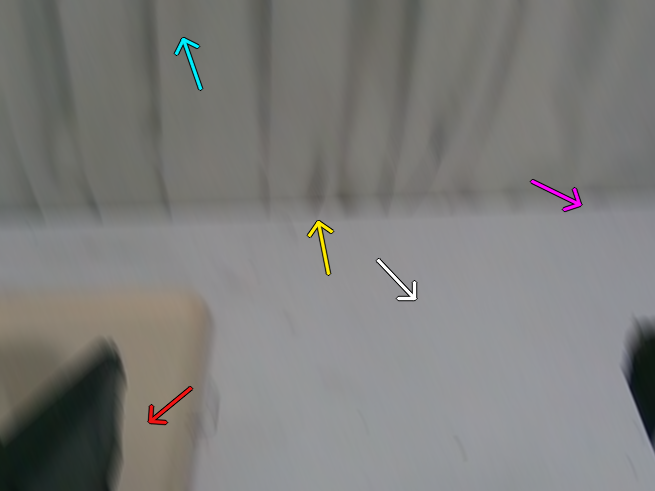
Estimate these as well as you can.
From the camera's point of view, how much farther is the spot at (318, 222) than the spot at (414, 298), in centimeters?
9.6
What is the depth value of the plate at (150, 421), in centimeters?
41.2
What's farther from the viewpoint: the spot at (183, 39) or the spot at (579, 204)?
spot at (579, 204)
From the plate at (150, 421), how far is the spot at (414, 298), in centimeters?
23.5
